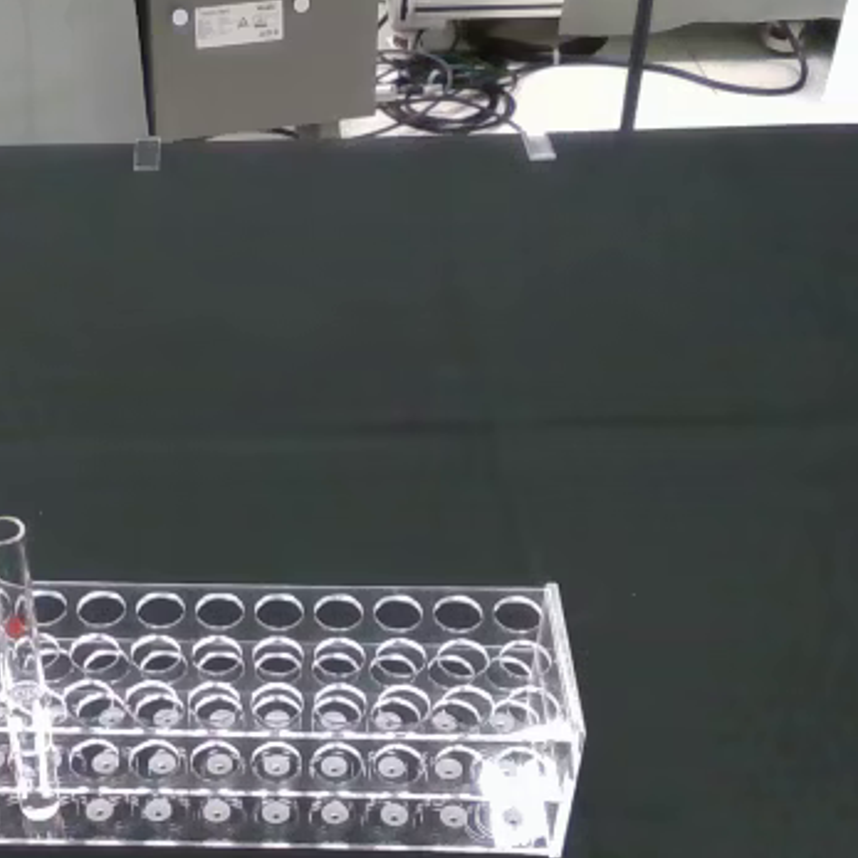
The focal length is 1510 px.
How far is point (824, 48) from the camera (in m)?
2.679
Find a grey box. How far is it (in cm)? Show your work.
Position in the image: (258, 8)
Edge pixels: (149, 17), (374, 17)
Apparent size = 374 - 149 = 225 px
True size ≈ 30.1 cm
Distance from the camera = focal length · true size / apparent size = 1510 · 30.1 / 225 = 202.0 cm
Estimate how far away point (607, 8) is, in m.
2.596
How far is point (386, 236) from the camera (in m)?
0.956
